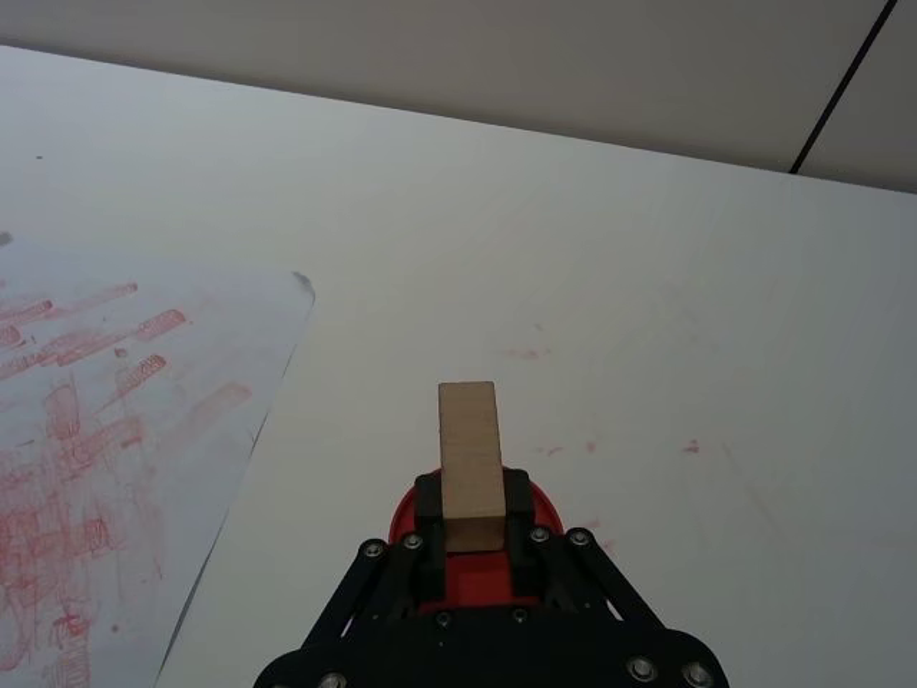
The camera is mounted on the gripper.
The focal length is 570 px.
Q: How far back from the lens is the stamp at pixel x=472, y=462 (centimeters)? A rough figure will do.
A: Relative to the camera, the stamp at pixel x=472, y=462 sits at a depth of 16cm.
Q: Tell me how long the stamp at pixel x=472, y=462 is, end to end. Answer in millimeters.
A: The overall length of the stamp at pixel x=472, y=462 works out to 48mm.
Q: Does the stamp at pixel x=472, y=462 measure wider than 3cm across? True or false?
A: false
